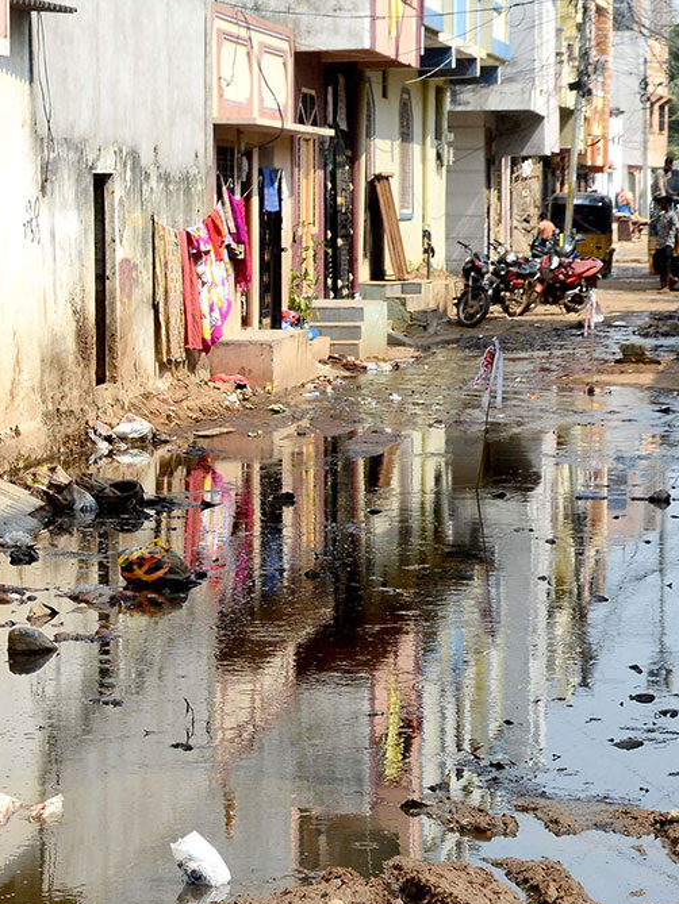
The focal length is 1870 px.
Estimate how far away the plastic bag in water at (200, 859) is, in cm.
635.9
